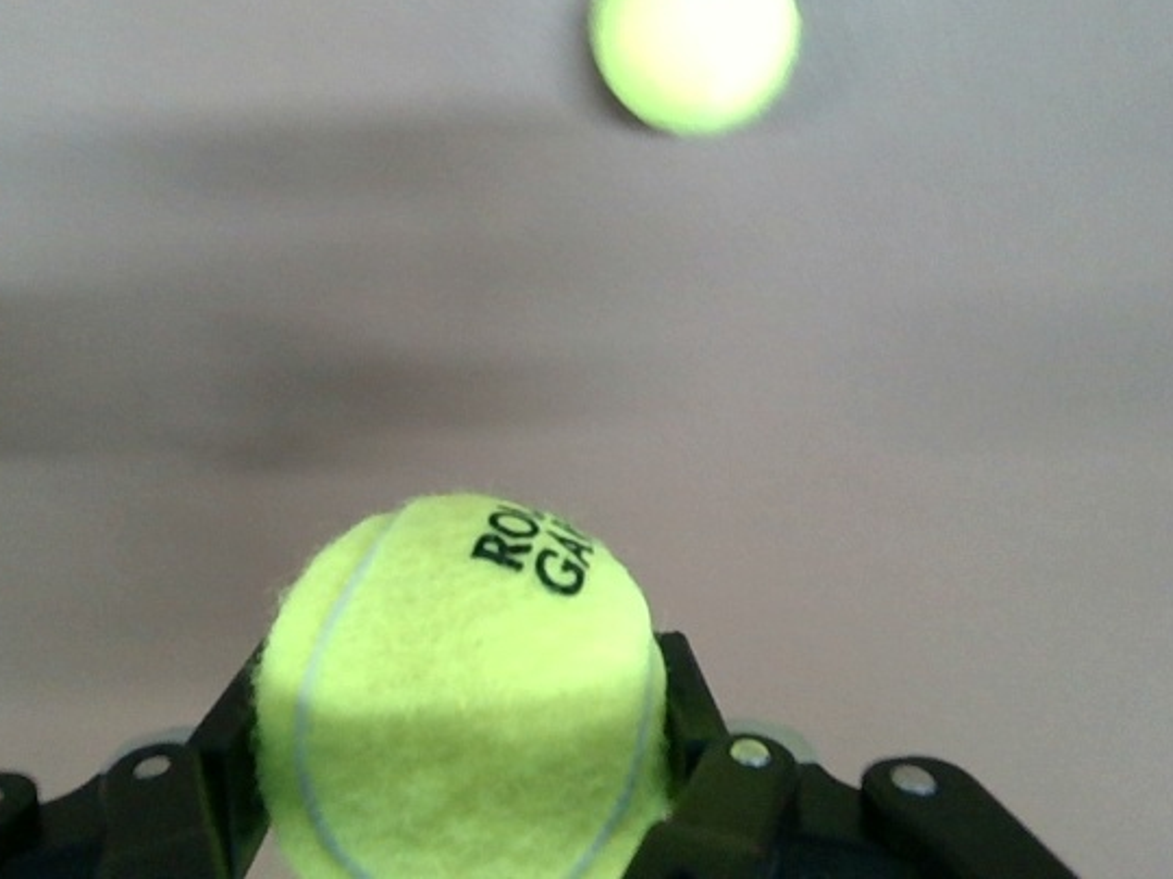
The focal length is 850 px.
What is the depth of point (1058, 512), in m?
0.380
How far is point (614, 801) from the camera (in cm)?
11.5
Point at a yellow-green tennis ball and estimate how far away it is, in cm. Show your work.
Pixel: (695, 18)
Edges: (590, 26), (799, 26)
Size in pixels = 799 - 590 = 209 px
Physical size ≈ 6.9 cm
Distance from the camera = focal length × physical size / size in pixels = 850 × 6.9 / 209 = 28.1 cm
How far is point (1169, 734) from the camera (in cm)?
41.9
